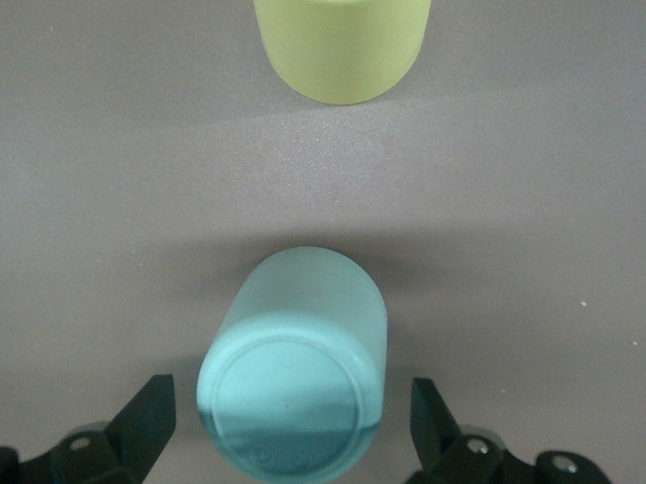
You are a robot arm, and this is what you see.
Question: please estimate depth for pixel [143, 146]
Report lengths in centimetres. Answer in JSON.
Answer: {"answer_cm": 19.3}

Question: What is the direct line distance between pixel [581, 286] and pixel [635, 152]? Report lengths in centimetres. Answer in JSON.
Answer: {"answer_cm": 6.6}

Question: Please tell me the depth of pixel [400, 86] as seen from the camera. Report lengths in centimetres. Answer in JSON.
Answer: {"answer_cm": 18.5}

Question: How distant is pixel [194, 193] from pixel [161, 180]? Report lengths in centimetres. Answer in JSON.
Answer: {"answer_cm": 1.8}

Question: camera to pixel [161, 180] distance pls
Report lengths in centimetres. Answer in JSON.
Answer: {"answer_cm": 19.4}

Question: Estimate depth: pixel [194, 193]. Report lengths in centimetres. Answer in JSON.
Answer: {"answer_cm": 19.4}

